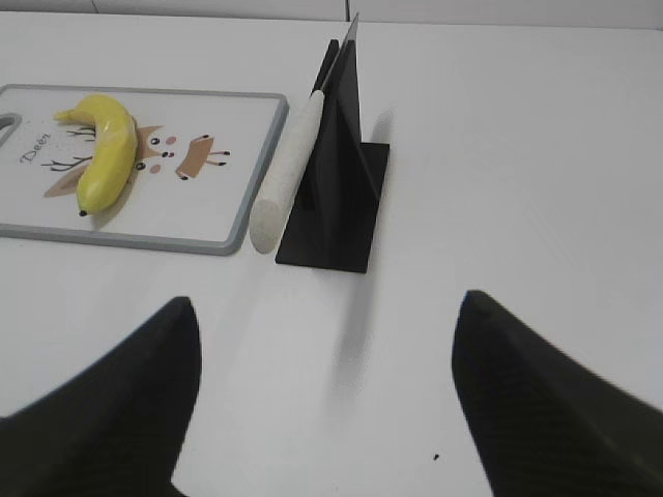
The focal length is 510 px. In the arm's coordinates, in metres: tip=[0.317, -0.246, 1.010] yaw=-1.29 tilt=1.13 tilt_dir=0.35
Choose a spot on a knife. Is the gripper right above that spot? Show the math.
Knife: pixel (292, 167)
Where the gripper would land: below the image
Error right in the image ≈ -0.031 m
Error up in the image ≈ 0.159 m
Image right, in the arm's axes = (cos(yaw), sin(yaw)) = (cos(-1.29), sin(-1.29)) = (0.277, -0.961)
Image up, in the arm's axes = (-sin(yaw), cos(yaw)) = (0.961, 0.277)
Move = error right × image right + error up × image up = -0.031 × (0.277, -0.961) + 0.159 × (0.961, 0.277) = (0.144, 0.074) m
Target = tip + move = (0.317, -0.246) + (0.144, 0.074) = (0.461, -0.172) m
Length of the move = √(0.144² + 0.074²) = 0.162 m
Lined up (within 0.02 m)? 0.162 ≥ 0.02, so no
